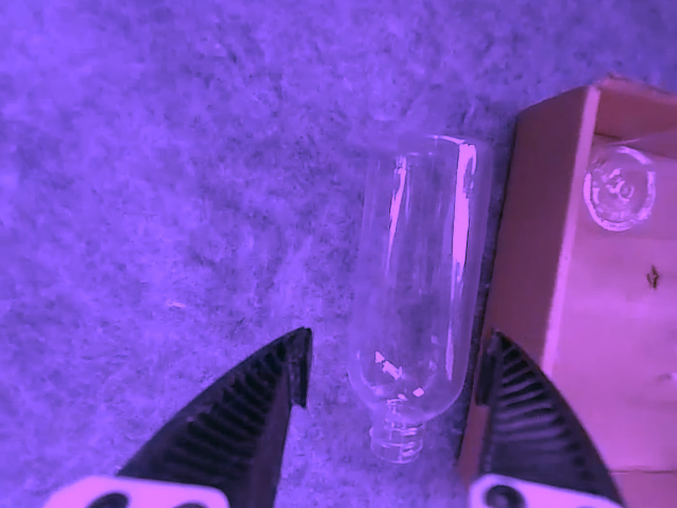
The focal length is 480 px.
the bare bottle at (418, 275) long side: 0.130 meters
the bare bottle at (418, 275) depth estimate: 0.188 meters
